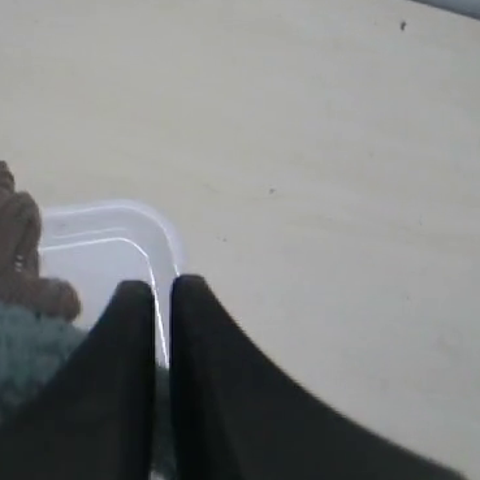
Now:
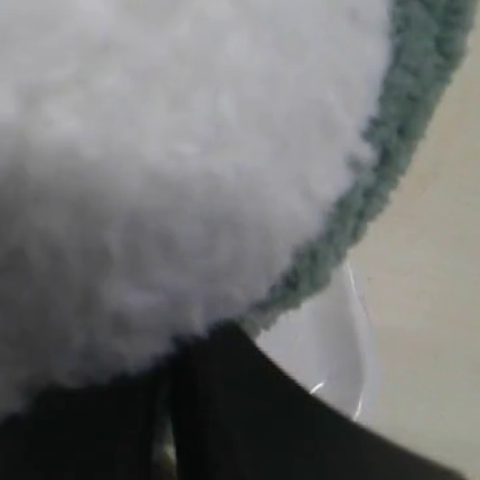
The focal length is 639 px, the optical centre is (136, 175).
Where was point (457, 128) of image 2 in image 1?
hidden
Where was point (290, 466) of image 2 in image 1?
on the gripper
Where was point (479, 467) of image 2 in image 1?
out of view
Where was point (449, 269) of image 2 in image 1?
out of view
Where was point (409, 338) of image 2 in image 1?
out of view
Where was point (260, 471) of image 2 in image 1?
on the gripper
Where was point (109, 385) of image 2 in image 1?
on the gripper
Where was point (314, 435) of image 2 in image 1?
on the gripper
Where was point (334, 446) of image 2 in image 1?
on the gripper
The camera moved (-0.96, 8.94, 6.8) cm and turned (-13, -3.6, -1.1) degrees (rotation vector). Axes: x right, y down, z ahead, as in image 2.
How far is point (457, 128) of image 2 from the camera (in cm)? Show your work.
In image 1: hidden, so can't triangulate
Depth ≈ 28.0 cm
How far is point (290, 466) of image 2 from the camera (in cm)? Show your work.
In image 1: it moves with the camera, so can't triangulate
Depth ≈ 5.8 cm
